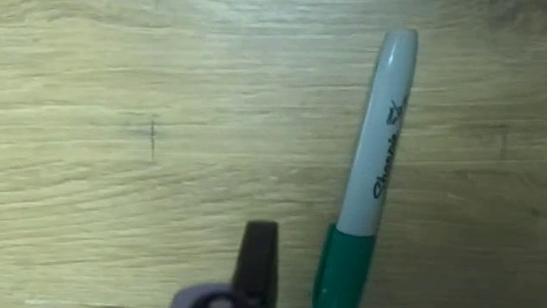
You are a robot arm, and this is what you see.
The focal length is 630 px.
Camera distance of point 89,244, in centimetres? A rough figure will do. Point 89,244 sits about 29 cm away.
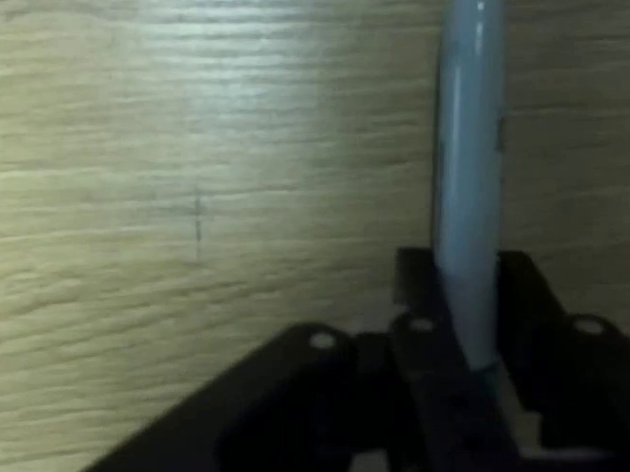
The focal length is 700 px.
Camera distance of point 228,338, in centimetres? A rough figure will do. Point 228,338 sits about 18 cm away.
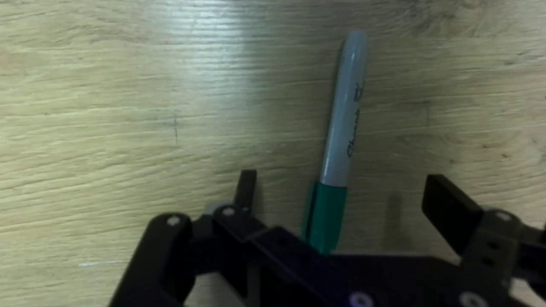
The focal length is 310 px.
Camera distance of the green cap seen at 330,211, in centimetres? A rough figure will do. The green cap seen at 330,211 sits about 18 cm away.
